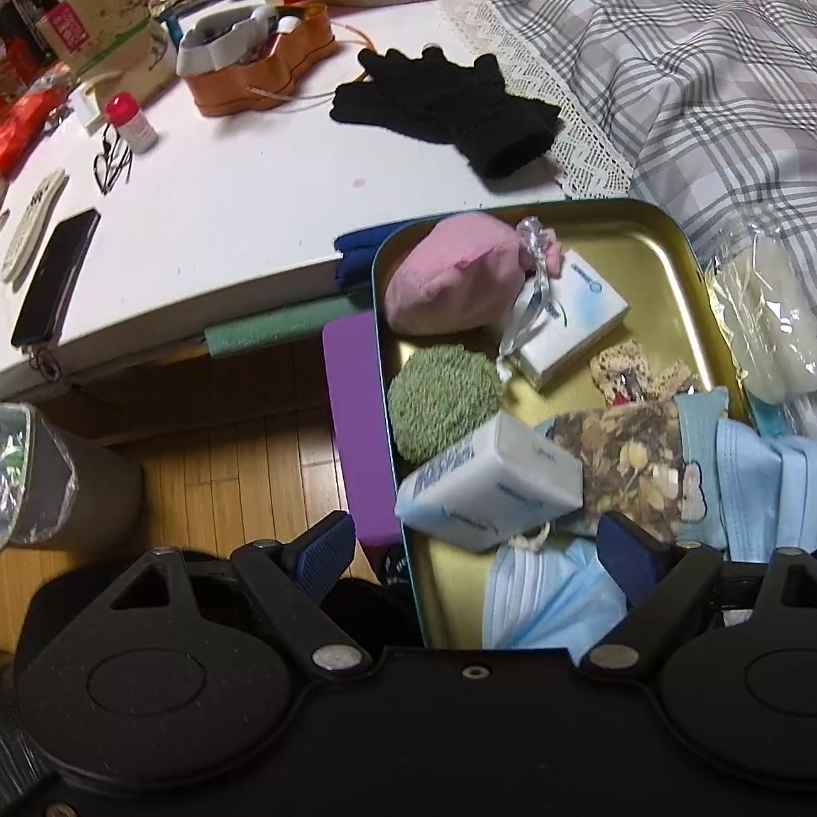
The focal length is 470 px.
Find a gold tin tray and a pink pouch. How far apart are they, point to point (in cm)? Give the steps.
Gold tin tray: at (656, 264), depth ≈ 29.1 cm
Pink pouch: at (449, 283), depth ≈ 20.6 cm
Offset across the image ≈ 14.0 cm
Depth offset = 29.1 - 20.6 = 8.5 cm
Straight-line distance = √(offset across the image² + depth offset²) = √(14.0² + 8.5²) = 16.4 cm
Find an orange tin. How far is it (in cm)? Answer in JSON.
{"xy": [257, 68], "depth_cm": 33.0}
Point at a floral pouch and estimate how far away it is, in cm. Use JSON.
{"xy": [631, 466], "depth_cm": 20.4}
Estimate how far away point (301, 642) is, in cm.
6.3
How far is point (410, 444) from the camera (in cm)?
22.5
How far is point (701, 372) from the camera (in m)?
0.269
